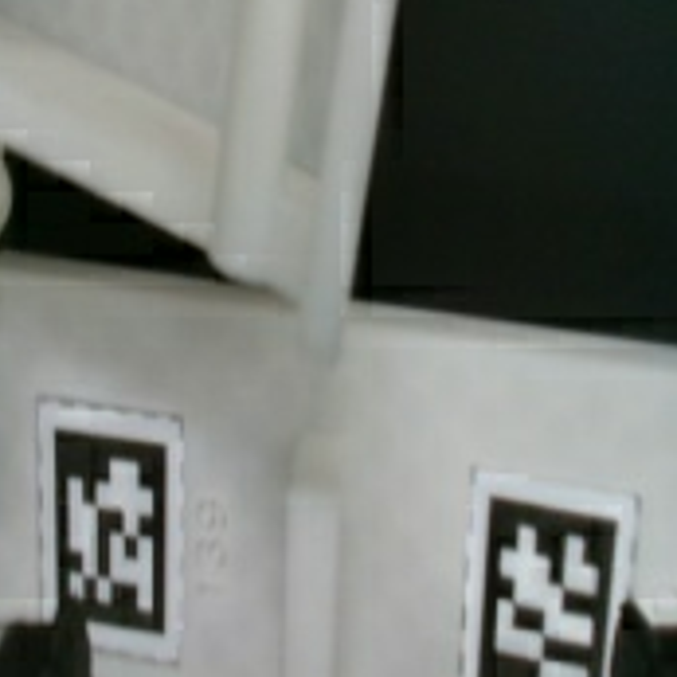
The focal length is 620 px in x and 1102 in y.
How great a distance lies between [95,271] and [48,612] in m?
0.036

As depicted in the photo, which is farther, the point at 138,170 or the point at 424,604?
the point at 424,604

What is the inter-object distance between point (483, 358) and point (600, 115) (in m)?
0.031

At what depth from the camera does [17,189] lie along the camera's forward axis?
0.372ft

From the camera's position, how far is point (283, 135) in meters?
0.058

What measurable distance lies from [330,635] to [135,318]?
4.5 cm

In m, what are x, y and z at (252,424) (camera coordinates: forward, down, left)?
(0.103, 0.008, 0.014)

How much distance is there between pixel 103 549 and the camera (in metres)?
0.108

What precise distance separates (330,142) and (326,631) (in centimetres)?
4.7

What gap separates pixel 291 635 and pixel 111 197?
42 mm

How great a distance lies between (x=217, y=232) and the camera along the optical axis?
57 mm

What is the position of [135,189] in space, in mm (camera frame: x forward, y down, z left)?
(67, -9, 22)

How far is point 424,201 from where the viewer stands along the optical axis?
0.355 feet

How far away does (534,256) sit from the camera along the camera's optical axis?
108 mm

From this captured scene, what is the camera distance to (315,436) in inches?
4.03

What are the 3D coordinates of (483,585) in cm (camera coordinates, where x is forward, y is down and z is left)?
(10.3, 2.3, -2.4)

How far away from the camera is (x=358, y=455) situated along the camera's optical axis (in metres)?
0.103

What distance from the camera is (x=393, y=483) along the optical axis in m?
0.103

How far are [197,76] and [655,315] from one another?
3.22 inches

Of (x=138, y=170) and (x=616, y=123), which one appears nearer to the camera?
(x=138, y=170)
